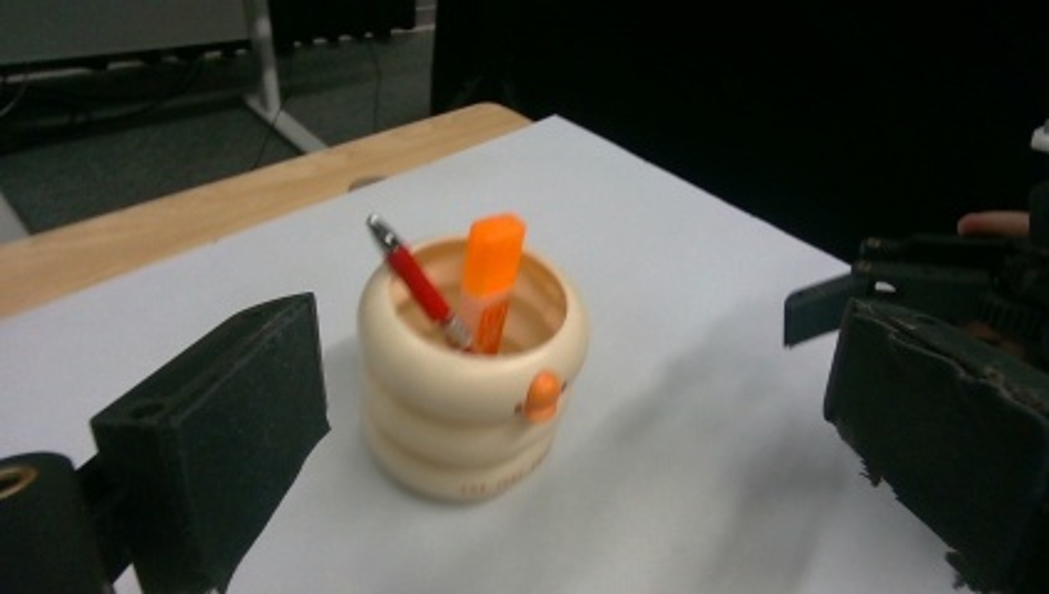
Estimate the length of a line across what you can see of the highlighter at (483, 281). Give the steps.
Physical size ≈ 2.2 cm
Endpoints: (463, 278), (510, 286)
Size in pixels = √((510 − 463)² + (286 − 278)²) = 48 px
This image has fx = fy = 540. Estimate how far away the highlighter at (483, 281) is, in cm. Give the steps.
Depth = focal length × physical size / size in pixels = 540 × 2.2 / 48 = 24.8 cm
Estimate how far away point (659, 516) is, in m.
0.28
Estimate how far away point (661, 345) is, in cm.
37.6
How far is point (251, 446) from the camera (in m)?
0.07
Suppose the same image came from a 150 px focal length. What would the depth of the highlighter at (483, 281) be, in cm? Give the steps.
Depth = focal length × physical size / size in pixels = 150 × 2.2 / 48 = 6.9 cm
